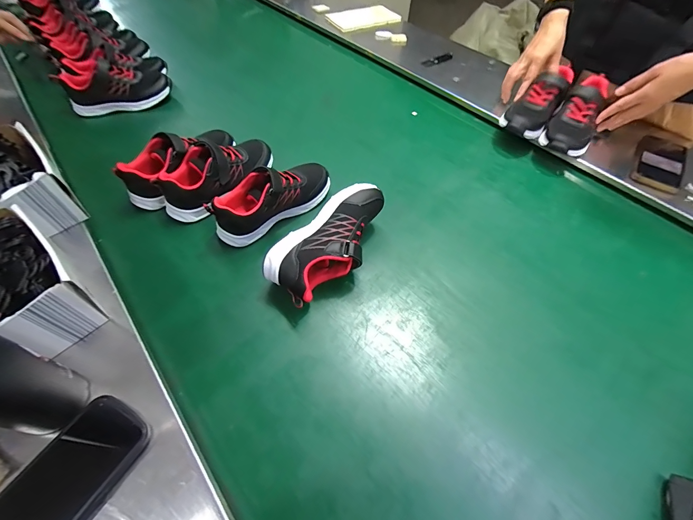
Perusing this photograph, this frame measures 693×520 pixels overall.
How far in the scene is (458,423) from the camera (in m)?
0.367

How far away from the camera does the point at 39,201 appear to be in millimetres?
457

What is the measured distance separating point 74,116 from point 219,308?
0.587 metres

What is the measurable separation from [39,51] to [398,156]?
0.903 metres

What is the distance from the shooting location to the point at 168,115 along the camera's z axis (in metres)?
0.793

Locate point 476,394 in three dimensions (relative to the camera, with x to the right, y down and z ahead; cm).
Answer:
(15.6, 16.1, 38.6)

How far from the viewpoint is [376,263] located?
501mm

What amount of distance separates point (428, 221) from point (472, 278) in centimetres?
12.6

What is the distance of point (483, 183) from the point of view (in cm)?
60.0

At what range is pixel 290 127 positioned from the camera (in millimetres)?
718

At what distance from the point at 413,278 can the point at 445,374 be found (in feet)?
0.473

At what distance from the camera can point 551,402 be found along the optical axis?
0.380 meters

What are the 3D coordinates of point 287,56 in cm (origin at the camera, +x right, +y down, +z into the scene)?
(-16.7, -58.0, 91.3)

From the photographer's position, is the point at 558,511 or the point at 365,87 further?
the point at 365,87

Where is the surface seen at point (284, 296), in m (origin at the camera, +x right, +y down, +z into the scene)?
(-0.090, 0.053, 0.463)

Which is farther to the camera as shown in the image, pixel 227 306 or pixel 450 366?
pixel 227 306

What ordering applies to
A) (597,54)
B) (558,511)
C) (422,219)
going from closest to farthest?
(558,511) → (422,219) → (597,54)

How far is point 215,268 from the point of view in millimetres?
492

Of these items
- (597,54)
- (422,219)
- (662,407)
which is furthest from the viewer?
(597,54)

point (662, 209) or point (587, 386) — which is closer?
point (587, 386)

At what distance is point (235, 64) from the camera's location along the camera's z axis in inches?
37.26

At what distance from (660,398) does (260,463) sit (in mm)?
471

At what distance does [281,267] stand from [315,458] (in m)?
0.225
